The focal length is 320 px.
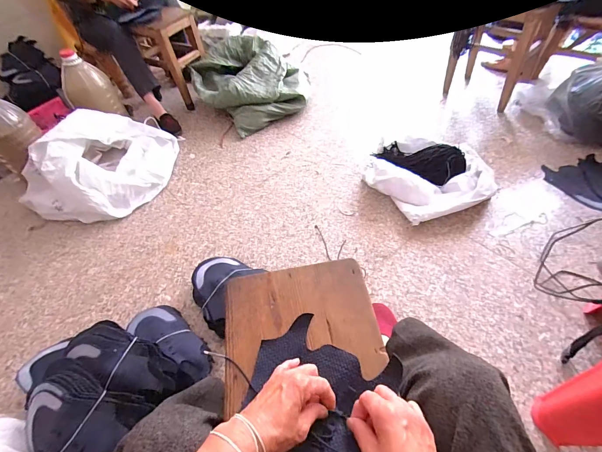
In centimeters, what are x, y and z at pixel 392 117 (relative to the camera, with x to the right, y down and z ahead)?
(44.7, -53.0, 157.7)

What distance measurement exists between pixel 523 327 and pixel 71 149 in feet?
5.255

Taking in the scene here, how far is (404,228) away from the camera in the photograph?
1098mm

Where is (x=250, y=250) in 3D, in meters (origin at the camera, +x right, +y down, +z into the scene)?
(-0.171, 0.083, 1.105)

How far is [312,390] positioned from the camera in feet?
1.231

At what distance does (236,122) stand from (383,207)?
801 millimetres

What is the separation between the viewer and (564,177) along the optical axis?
119.2cm

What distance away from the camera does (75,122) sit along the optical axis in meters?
1.272

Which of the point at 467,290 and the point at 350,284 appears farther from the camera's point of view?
the point at 467,290

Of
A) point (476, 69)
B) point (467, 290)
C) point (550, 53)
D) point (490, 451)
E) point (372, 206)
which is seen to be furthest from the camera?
point (476, 69)

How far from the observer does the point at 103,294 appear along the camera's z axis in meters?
1.030

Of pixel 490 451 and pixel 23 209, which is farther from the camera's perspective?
pixel 23 209

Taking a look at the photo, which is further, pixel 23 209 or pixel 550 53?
pixel 550 53

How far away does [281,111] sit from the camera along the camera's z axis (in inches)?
61.58

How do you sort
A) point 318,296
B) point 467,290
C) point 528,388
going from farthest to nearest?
point 467,290, point 528,388, point 318,296

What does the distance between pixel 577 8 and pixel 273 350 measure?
185.3cm

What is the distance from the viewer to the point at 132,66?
64.42 inches

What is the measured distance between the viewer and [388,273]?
997 mm

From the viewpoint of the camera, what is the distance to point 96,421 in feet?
2.249

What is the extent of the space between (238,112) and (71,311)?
1.048 meters

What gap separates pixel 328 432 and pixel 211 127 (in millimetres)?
1486

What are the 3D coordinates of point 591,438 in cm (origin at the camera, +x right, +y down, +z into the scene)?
(57.4, 41.9, 63.9)

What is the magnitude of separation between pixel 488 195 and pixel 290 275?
818 mm
